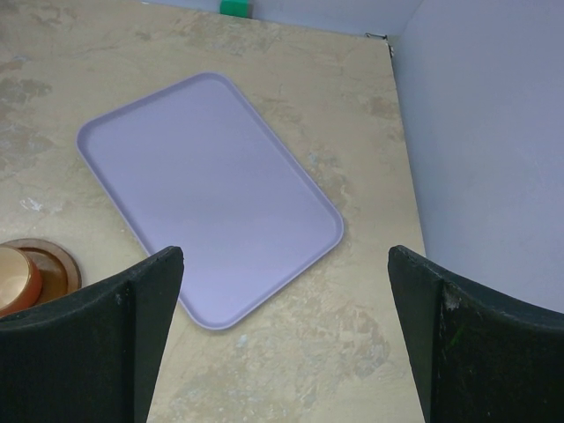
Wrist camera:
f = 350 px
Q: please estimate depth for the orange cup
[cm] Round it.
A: 31 cm, roughly.
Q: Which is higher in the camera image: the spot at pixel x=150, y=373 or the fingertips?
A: In the camera image, the fingertips appear higher than the spot at pixel x=150, y=373.
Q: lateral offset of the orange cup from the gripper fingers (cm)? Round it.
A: Close to 24 cm to the left.
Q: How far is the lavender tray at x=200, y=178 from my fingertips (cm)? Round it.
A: Estimated at 32 cm.
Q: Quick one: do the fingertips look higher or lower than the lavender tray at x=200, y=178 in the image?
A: In the image, the fingertips appear lower than the lavender tray at x=200, y=178.
